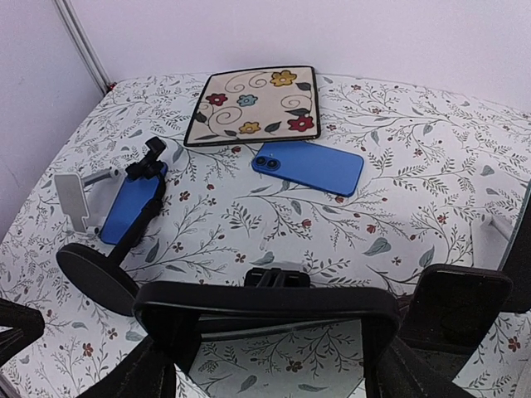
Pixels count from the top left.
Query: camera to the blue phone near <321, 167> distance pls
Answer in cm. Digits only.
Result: 37
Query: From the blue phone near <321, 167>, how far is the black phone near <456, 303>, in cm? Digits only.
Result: 25
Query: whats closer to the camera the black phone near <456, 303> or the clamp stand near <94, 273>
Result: black phone
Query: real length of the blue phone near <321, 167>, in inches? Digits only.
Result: 6
